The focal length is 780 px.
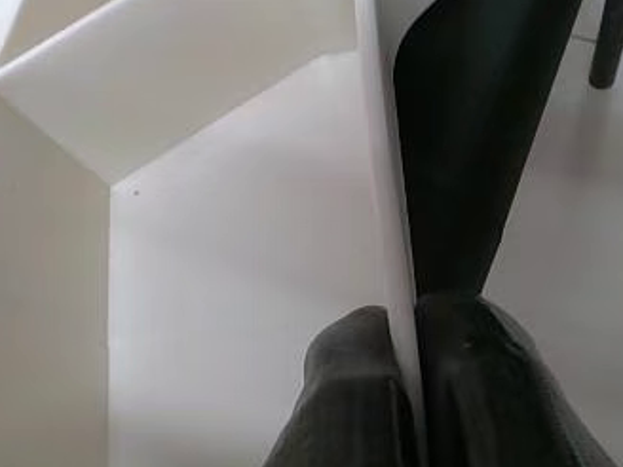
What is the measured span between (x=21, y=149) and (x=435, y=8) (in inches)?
3.05

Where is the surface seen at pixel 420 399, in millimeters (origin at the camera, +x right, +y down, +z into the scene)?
(11, 17, 77)

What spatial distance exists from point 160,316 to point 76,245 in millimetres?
20

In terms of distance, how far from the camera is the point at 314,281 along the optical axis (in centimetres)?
13.2

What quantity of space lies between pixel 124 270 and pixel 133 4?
48mm

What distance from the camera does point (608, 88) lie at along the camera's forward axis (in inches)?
34.91

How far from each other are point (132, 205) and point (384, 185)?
0.207ft

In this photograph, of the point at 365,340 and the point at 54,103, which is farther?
the point at 54,103

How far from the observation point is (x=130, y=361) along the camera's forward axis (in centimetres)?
13.8

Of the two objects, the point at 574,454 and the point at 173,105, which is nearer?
the point at 574,454

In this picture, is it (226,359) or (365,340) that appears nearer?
(365,340)

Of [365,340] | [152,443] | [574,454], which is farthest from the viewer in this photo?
[152,443]

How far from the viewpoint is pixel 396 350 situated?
0.271 feet

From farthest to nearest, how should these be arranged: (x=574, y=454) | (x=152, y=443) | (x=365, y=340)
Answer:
(x=152, y=443), (x=365, y=340), (x=574, y=454)

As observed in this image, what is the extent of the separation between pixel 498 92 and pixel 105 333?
3.20 inches

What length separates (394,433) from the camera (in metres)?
0.069

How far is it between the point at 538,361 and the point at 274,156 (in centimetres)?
8.2

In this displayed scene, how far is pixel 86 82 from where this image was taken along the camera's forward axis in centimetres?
13.7

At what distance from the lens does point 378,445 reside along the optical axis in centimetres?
6.7

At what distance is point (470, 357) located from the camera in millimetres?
71

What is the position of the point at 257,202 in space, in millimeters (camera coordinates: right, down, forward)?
(-10, -6, 144)

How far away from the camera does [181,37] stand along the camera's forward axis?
13.6cm

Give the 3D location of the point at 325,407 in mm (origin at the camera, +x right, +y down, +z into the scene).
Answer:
(1, 17, 73)
